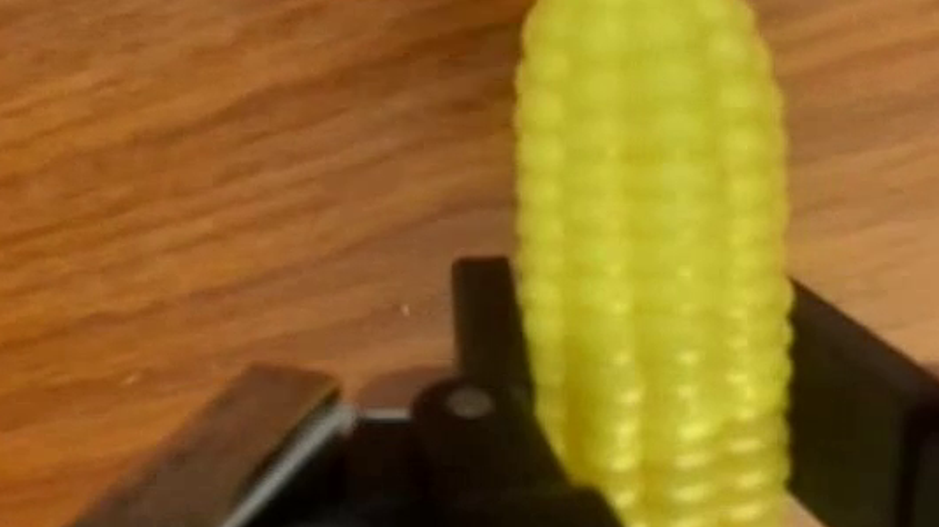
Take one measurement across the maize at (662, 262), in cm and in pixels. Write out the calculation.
Real span: about 3.0 cm
Opposite edges: (516, 262), (786, 262)
Span in pixels = 786 - 516 = 270 px
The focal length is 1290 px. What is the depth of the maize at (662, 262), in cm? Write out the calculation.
Depth = focal length * real span / span in pixels = 1290 * 3.0 / 270 = 14.3 cm
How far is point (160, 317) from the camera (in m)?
0.211
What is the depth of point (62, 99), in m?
0.194
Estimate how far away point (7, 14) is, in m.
0.188
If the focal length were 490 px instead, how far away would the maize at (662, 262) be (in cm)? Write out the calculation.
Depth = focal length * real span / span in pixels = 490 * 3.0 / 270 = 5.4 cm
